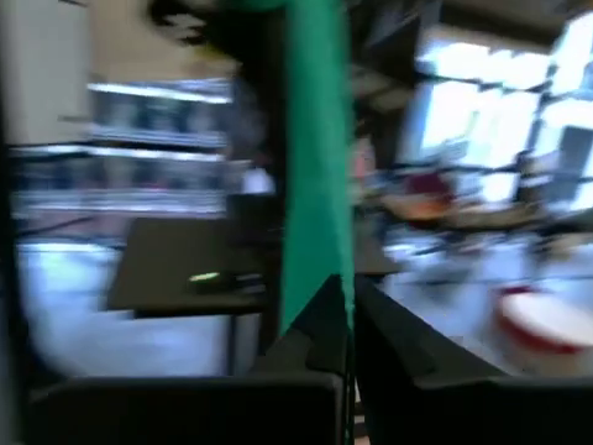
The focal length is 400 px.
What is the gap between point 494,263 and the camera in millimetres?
3720

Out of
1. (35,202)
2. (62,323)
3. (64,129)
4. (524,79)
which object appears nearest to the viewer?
(62,323)

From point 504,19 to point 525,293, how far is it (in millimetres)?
2814

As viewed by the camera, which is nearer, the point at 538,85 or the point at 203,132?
the point at 203,132

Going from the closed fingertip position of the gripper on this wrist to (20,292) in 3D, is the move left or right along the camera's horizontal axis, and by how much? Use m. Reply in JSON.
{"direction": "left", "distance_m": 0.368}

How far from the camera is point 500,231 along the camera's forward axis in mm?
2443

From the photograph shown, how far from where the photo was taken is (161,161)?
3.259 meters

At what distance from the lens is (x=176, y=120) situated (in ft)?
10.445

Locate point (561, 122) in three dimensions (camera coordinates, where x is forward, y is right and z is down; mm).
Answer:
(3828, 2644, -992)

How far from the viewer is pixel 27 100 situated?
250.0 centimetres

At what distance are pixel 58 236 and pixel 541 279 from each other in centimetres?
403.5

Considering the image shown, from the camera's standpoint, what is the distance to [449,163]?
386.9 cm

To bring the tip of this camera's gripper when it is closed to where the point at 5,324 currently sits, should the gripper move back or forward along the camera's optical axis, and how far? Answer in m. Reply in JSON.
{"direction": "forward", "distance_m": 0.416}

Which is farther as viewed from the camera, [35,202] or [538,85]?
[538,85]

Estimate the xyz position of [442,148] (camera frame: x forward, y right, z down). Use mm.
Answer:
(3823, 1433, -717)

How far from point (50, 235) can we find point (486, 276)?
11.924 feet

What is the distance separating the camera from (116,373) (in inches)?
76.67

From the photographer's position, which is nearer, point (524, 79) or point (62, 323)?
point (62, 323)

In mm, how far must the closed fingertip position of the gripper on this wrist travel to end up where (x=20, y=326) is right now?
578

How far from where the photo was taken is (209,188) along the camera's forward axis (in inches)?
133.65

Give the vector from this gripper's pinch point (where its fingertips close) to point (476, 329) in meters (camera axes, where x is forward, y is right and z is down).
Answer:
(2.561, 1.222, 0.716)

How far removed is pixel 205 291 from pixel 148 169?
8.364ft

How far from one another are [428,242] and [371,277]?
2874 millimetres

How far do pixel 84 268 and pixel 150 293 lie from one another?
7.387 feet

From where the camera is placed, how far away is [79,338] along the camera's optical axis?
2193mm

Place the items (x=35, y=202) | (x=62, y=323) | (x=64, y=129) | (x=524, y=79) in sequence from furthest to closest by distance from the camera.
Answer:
(x=524, y=79), (x=35, y=202), (x=64, y=129), (x=62, y=323)

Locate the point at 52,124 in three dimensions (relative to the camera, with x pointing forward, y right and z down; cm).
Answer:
(268.3, -161.8, -65.2)
